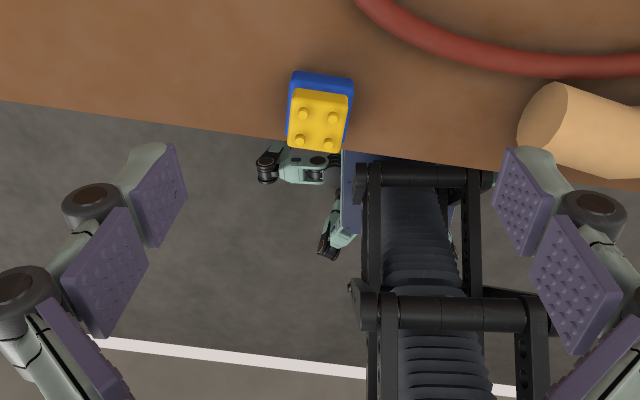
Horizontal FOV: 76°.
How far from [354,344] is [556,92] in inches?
72.41

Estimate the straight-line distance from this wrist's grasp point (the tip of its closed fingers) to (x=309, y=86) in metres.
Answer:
0.250

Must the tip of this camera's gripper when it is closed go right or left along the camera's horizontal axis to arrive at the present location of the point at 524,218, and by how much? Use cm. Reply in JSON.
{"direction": "right", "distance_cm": 5.2}

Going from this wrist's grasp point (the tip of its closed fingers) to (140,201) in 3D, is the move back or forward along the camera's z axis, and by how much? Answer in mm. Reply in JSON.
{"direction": "back", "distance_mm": 25}

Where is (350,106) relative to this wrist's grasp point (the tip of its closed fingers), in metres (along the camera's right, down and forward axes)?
(0.023, -0.078, 0.243)

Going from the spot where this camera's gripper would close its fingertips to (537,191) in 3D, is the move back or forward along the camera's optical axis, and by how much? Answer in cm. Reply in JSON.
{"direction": "back", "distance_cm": 2.9}

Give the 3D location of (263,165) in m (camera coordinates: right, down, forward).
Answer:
(-0.151, -0.092, 1.099)

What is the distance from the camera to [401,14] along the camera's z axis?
1.119 ft

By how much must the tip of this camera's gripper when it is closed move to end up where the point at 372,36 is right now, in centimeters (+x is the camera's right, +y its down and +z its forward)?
(4.2, -13.8, 23.1)

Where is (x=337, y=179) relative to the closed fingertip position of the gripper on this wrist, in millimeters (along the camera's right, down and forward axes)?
(41, -46, 964)

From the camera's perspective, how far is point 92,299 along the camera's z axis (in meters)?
0.094

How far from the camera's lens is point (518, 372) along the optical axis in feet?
1.771

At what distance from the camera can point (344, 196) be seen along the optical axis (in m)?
1.108

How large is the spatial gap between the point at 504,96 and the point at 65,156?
1483 mm

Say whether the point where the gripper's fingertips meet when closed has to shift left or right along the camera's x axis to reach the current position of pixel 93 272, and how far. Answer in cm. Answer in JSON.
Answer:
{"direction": "left", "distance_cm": 5.8}

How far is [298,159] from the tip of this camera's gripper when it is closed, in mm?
979

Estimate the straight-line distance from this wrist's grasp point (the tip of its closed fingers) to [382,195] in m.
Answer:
0.829

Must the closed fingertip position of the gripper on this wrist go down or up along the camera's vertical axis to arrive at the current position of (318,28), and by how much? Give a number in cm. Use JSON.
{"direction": "up", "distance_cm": 14.5}

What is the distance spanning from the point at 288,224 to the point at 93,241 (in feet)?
4.835

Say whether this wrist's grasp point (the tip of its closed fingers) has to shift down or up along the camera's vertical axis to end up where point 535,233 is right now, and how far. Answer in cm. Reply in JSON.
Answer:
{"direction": "down", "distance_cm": 1.9}
